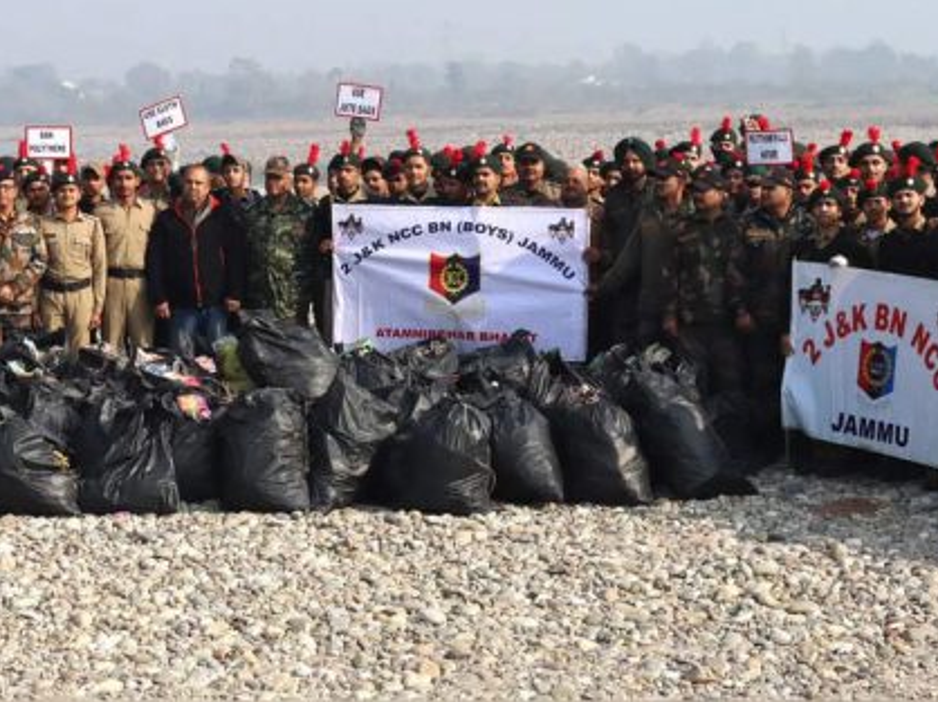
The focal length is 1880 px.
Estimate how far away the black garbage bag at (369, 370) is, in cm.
989.8
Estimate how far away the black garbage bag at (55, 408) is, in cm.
928.5
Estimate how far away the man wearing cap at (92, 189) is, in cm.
1207.0
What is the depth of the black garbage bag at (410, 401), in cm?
935.9
